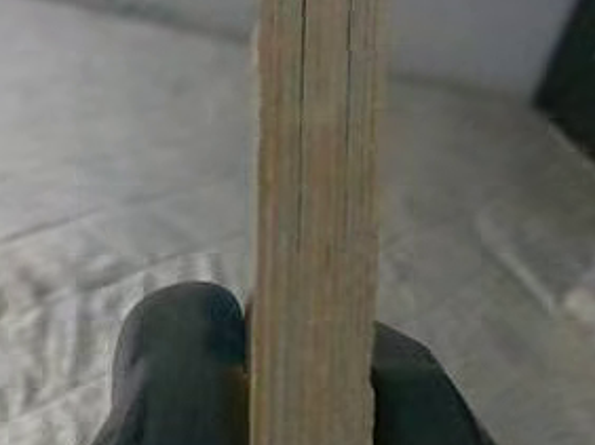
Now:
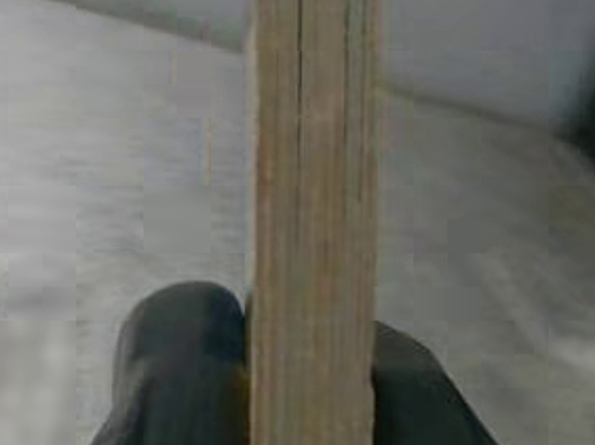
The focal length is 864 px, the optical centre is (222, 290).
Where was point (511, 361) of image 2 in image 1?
[514, 314]
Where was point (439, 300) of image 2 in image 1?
[441, 262]
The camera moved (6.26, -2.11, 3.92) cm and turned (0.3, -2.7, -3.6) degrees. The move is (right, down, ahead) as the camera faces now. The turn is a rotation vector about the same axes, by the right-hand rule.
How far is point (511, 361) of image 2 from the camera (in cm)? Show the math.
In image 1: (514, 314)
Lens distortion: small
With the camera's turn undone = (514, 314) rotated by (-0.3, 2.7, 3.6) degrees = (558, 339)
Shift in x = 558 - 511 = 47 px
Pixels from centre = 558 - 222 = 336 px
Depth = (focal length · move right - pixels from centre · move ahead) / shift = (864 · 6.26 - 336 · 3.92) / 47 = (5408.64 - 1317.12) / 47 = 4091.52 / 47 = 87.1 cm
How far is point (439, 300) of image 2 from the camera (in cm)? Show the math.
In image 1: (441, 262)
Lens distortion: small
With the camera's turn undone = (441, 262) rotated by (-0.3, 2.7, 3.6) degrees = (486, 281)
Shift in x = 486 - 439 = 47 px
Pixels from centre = 486 - 222 = 264 px
Depth = (focal length · move right - pixels from centre · move ahead) / shift = (864 · 6.26 - 264 · 3.92) / 47 = (5408.64 - 1034.88) / 47 = 4373.76 / 47 = 93.1 cm
